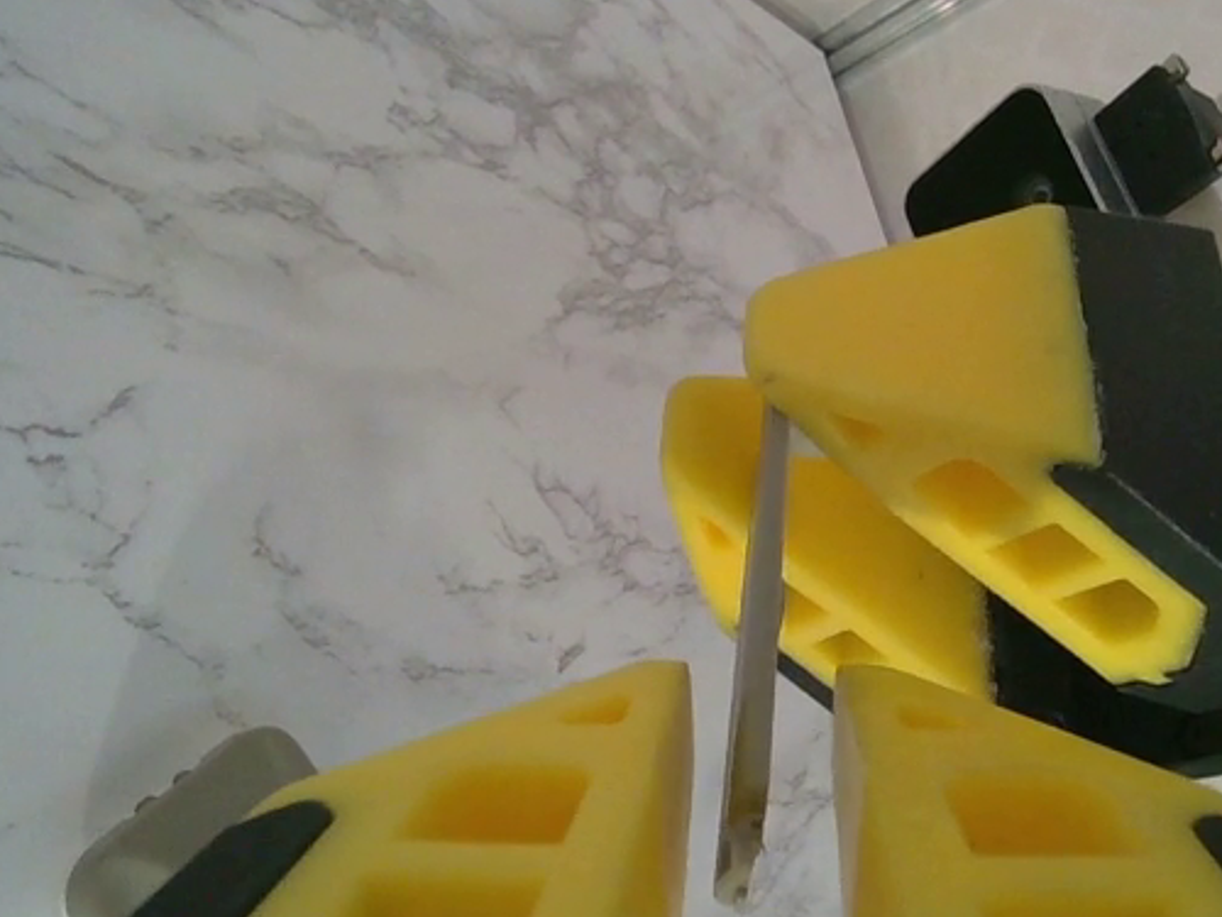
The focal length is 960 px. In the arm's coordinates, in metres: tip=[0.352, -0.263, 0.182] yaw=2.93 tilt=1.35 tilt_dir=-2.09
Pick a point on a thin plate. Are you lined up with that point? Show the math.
Thin plate: at (753, 568)
Spot straight below the gripper: (23, 909)
Offset right in the image: about -0.005 m, ignoring height (the point only appears right of the landing spot because of the viewpoint)
Offset up in the image: about 0.013 m
Image right, in the arm's axes = (cos(yaw), sin(yaw)) = (cos(2.93), sin(2.93)) = (-0.978, 0.210)
Image up, in the arm's axes = (-sin(yaw), cos(yaw)) = (-0.210, -0.978)
Move = offset right * image right + offset up * image up = -0.005 * (-0.978, 0.210) + 0.013 * (-0.210, -0.978) = (0.002, -0.014) m
Goal = tip + move = (0.352, -0.263) + (0.002, -0.014) = (0.354, -0.277) m
Distance to move = sqrt(0.002^2 + (-0.014)^2) = 0.014 m
Lined up (within 0.02 m)? 0.014 < 0.02, so yes
